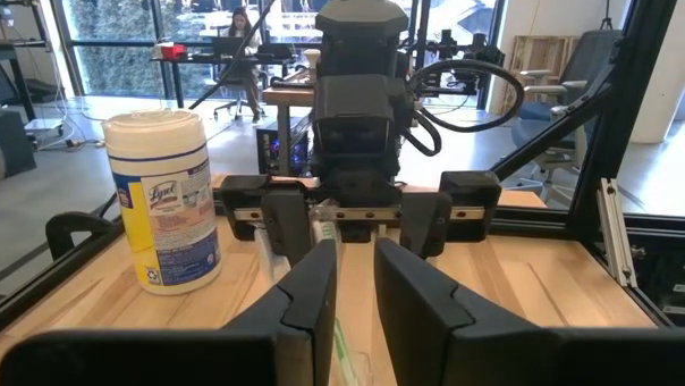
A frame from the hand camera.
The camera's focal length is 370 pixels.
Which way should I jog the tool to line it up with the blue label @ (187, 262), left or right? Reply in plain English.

Measured against the claw, the blue label @ (187, 262) lies left.

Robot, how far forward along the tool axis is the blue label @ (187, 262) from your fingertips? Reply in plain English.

Depth-wise, along the approach, the blue label @ (187, 262) lies in front of the fingers by 294 mm.

